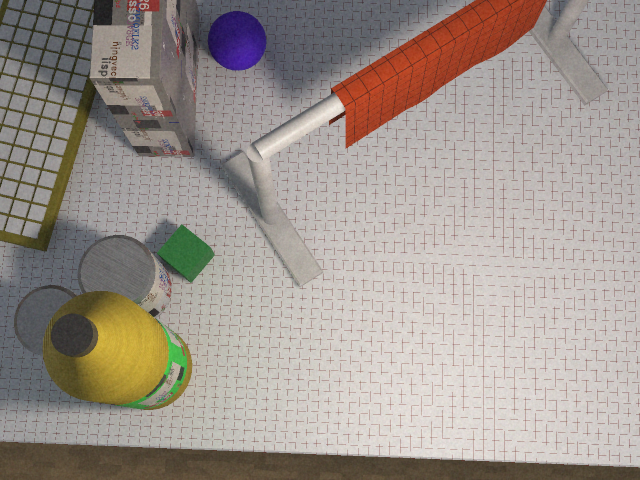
In this image, the block at [186, 253] is behind the bottle at [115, 353] by roughly 9.9 inches.
In terms of distance to the camera, between the box at [148, 71] and the spot at [57, 19] the larger belongs to the spot at [57, 19].
The depth at the ball at [237, 40] is 37.8 inches.
The box at [148, 71] lies at a distance from the block at [186, 253] of about 8.7 inches.
From the bottle at [115, 353] to the ball at [237, 40] it is 16.2 inches.
